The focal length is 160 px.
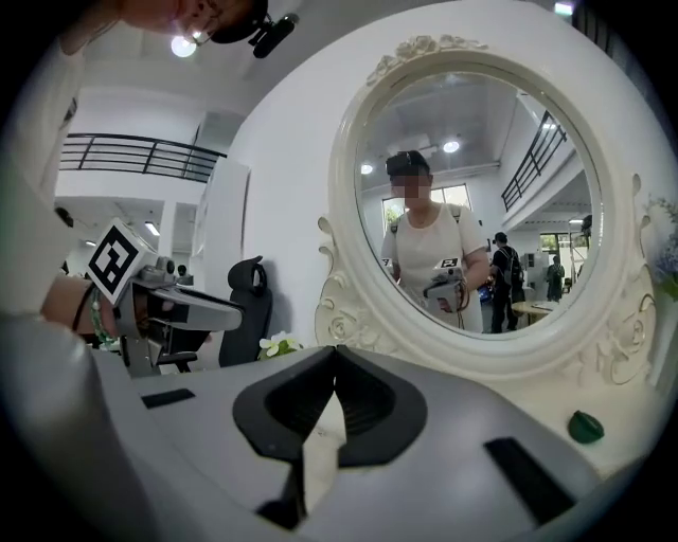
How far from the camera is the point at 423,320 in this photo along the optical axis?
8.59 inches

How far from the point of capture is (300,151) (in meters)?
0.593

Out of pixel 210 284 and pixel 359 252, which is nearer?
pixel 359 252

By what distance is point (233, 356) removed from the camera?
0.598 m

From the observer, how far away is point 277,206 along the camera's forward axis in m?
0.693

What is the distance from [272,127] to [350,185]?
1.123 m

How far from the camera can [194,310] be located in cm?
11.8

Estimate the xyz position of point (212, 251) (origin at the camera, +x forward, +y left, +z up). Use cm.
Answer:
(85.8, 82.0, 10.3)

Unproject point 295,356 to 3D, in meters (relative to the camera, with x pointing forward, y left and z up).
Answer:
(0.086, 0.027, -0.053)

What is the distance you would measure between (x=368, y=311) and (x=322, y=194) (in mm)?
396

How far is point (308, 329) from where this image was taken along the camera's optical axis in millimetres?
513

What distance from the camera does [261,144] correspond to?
3.203 ft

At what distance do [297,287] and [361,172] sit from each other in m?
0.428

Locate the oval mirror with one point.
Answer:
(477, 212)

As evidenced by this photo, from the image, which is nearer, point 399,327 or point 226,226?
point 399,327

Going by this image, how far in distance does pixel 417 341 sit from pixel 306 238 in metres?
0.454

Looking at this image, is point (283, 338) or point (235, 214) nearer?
point (283, 338)

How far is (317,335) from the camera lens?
0.346m
